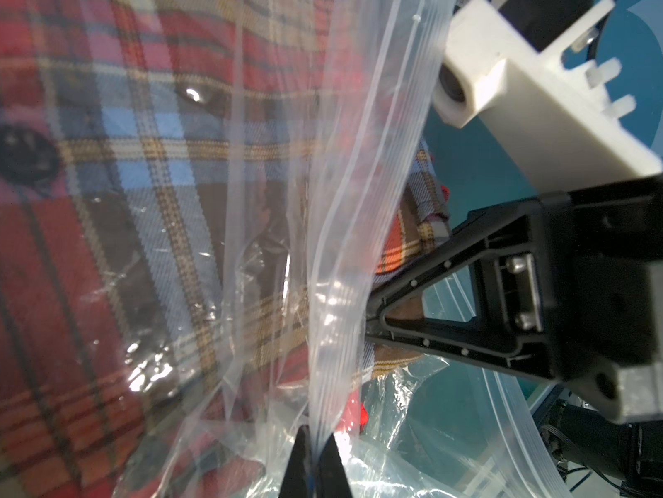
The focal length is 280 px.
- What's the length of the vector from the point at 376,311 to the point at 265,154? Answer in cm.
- About 7.8 centimeters, straight-line.
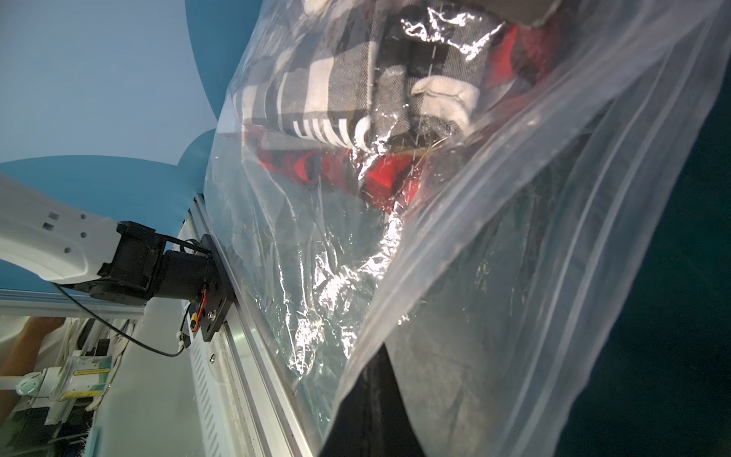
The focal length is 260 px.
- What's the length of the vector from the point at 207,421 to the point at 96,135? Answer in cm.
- About 57.7 centimeters, straight-line.
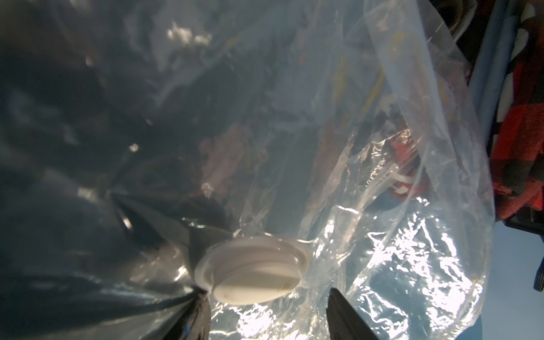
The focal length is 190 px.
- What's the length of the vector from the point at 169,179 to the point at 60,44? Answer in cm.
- About 4.0 centimeters, straight-line.
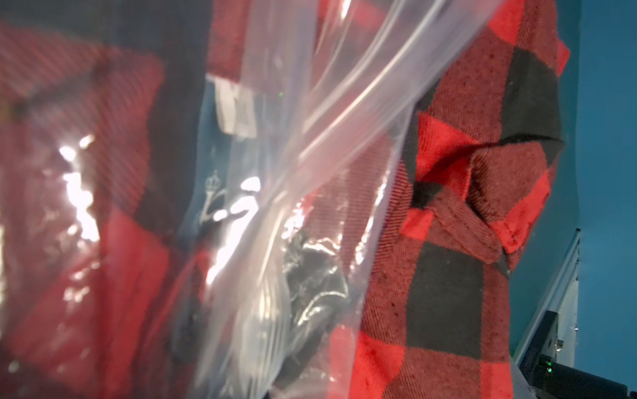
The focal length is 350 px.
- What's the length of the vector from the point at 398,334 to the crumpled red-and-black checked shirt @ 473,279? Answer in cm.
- About 4.6 centimeters, straight-line.
